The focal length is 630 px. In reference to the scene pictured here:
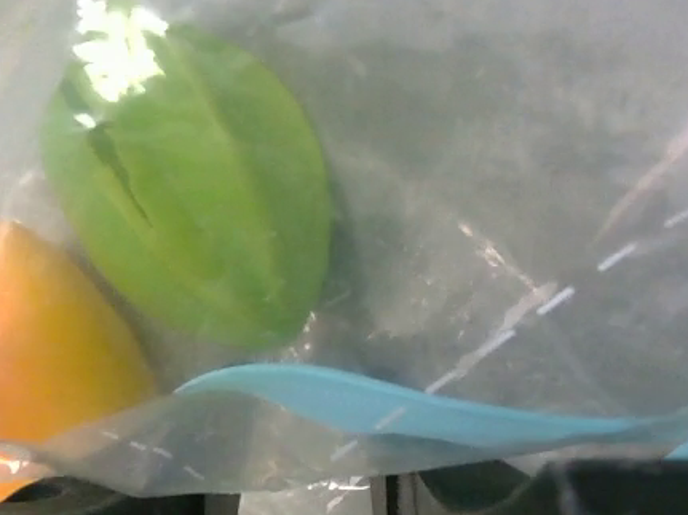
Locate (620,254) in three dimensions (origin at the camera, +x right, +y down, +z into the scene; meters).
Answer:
(0.054, -0.001, 0.125)

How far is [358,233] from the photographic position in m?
0.156

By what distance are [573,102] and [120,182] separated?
112 millimetres

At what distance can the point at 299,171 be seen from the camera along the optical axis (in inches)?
6.42

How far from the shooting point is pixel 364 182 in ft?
0.510

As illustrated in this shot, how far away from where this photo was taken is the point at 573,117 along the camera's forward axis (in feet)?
0.425

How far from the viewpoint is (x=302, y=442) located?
0.160 metres

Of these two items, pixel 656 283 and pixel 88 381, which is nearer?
pixel 656 283

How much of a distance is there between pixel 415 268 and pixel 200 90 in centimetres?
7.7

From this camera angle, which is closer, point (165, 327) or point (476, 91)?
point (476, 91)

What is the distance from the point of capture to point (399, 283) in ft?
0.492

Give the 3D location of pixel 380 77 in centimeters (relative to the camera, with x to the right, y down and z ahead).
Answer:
(0.9, -4.3, 15.3)

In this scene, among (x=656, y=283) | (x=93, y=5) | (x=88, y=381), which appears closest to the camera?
(x=656, y=283)

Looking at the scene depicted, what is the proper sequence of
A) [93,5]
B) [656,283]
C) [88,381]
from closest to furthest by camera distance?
[656,283] < [88,381] < [93,5]

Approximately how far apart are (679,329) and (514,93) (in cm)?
5.8

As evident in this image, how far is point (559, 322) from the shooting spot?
0.131m

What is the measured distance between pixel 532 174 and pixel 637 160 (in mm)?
20

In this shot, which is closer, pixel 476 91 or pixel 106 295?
pixel 476 91

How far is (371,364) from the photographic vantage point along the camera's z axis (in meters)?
0.154

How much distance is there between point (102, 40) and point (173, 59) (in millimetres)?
35

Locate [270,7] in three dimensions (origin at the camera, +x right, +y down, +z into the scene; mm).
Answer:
(-20, -66, 171)

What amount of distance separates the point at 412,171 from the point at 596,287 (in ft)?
0.159

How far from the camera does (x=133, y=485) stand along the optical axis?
0.075 meters
